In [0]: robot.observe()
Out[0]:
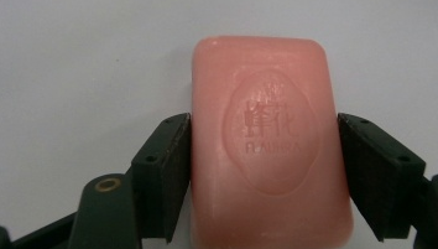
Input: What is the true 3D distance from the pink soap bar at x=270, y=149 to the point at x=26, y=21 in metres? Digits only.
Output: 0.127
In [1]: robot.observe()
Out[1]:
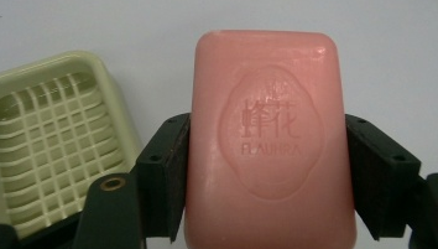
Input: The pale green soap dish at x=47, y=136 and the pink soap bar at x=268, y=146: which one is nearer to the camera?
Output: pink soap bar
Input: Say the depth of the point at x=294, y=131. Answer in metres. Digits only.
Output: 0.082
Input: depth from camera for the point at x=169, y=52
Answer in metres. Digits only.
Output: 0.225
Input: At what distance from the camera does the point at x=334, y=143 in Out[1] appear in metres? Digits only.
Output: 0.082
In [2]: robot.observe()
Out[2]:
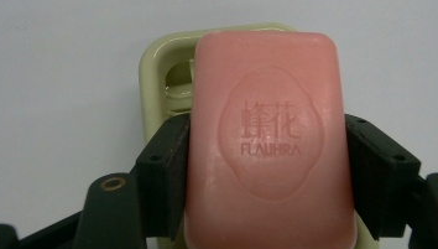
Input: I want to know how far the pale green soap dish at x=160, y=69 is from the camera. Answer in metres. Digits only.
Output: 0.126
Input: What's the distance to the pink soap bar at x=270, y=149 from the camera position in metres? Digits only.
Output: 0.080
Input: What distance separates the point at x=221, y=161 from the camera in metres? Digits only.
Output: 0.081
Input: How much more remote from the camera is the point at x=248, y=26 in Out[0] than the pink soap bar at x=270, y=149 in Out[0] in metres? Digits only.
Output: 0.052
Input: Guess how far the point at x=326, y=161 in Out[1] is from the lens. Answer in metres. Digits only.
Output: 0.080
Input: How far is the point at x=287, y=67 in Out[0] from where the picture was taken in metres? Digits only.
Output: 0.088
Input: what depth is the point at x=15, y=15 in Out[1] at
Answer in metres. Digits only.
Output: 0.235
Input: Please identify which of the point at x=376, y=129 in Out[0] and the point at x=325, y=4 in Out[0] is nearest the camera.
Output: point at x=376, y=129 in Out[0]
